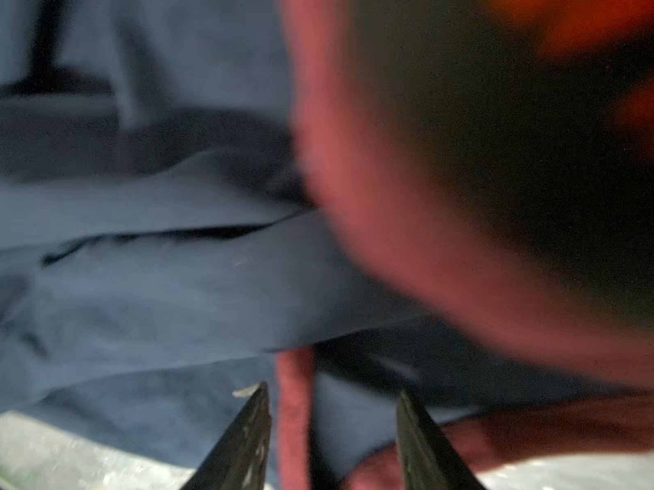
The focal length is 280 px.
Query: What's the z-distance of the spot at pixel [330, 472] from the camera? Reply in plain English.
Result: Its depth is about 13 cm.
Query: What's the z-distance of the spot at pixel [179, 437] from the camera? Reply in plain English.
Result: Its depth is about 15 cm.
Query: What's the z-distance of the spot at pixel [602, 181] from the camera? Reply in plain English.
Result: Its depth is about 7 cm.
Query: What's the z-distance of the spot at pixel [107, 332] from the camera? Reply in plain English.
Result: Its depth is about 13 cm.
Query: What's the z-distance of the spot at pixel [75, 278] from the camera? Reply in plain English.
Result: Its depth is about 12 cm.
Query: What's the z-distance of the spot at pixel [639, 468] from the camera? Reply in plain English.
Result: Its depth is about 8 cm.
